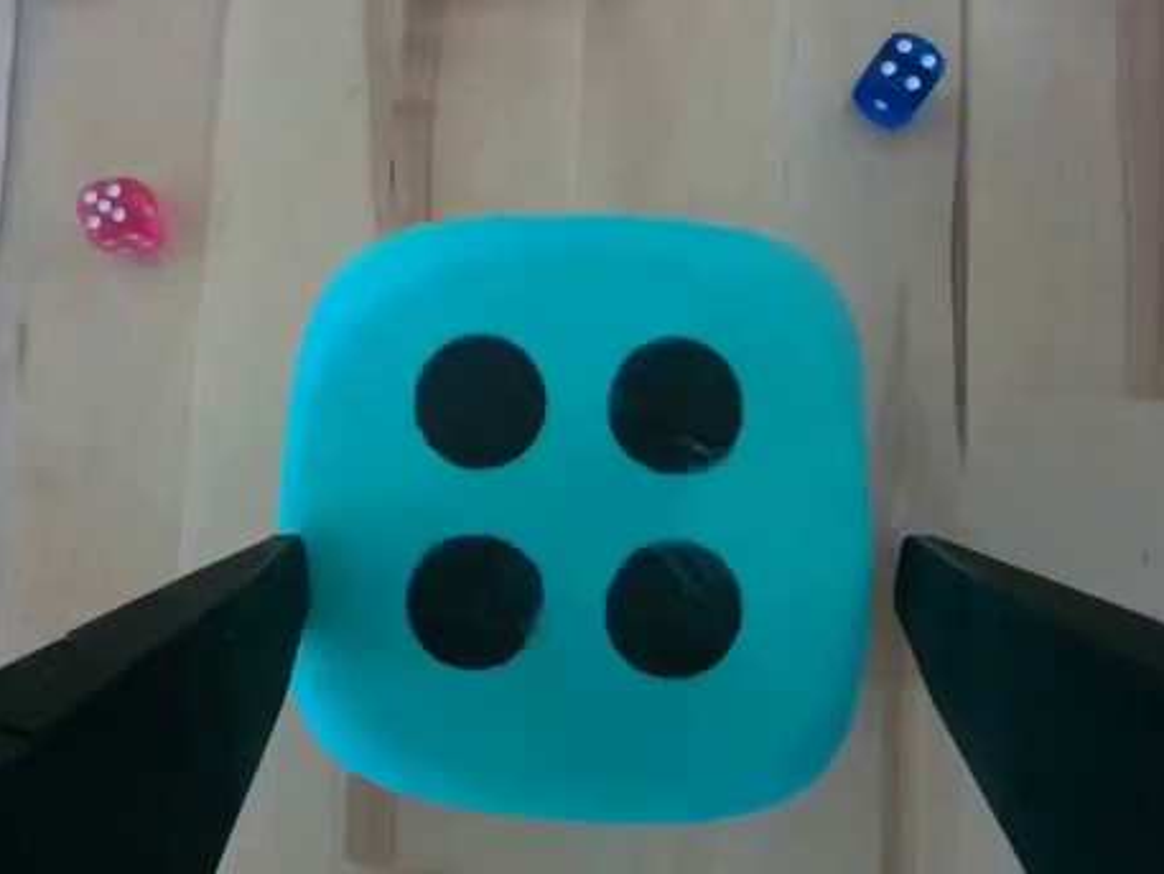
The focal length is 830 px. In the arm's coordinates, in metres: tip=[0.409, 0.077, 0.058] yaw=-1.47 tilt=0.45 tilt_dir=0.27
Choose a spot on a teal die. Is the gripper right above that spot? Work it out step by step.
Teal die: at (584, 508)
Going straight down, the gripper lands at: (607, 566)
Offset right in the image: about -0.002 m
Offset up in the image: about 0.008 m
Image right, in the arm's axes = (cos(yaw), sin(yaw)) = (cos(-1.47), sin(-1.47)) = (0.101, -0.995)
Image up, in the arm's axes = (-sin(yaw), cos(yaw)) = (0.995, 0.101)
Move = offset right * image right + offset up * image up = -0.002 * (0.101, -0.995) + 0.008 * (0.995, 0.101) = (0.008, 0.003) m
Target = tip + move = (0.409, 0.077) + (0.008, 0.003) = (0.417, 0.080) m
Distance to move = sqrt(0.008^2 + 0.003^2) = 0.009 m
Lined up (within 0.02 m)? 0.009 < 0.02, so yes
